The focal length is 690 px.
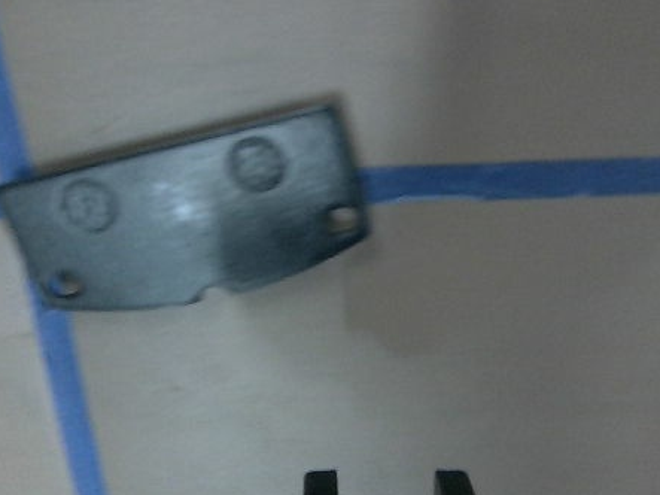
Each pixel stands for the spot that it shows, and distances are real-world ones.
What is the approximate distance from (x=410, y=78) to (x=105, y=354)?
0.370 feet

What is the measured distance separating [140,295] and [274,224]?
0.041m

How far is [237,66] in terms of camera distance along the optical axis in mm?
171

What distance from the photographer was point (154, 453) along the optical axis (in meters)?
0.206

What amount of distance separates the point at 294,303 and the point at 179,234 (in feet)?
0.122

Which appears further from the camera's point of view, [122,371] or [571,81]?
[122,371]

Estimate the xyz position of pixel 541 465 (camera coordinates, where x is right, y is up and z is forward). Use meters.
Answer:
(0.064, -0.066, 0.206)

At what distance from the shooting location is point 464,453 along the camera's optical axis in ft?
0.673

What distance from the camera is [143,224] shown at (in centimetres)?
17.5

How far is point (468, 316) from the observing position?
0.627 ft

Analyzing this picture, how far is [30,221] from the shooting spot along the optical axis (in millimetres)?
176

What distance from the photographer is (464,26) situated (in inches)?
6.59

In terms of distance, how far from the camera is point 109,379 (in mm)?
198

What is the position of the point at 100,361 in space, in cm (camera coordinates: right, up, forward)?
(-6.5, -3.2, 19.6)

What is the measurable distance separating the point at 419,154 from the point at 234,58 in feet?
0.169

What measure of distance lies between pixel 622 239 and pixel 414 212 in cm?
5.6

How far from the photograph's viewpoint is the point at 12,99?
17.4 cm

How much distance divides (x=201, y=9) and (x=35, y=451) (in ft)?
0.449

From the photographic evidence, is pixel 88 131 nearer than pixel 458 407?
Yes

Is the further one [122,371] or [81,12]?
[122,371]

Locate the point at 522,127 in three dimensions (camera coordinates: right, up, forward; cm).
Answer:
(4.8, 3.0, 17.5)
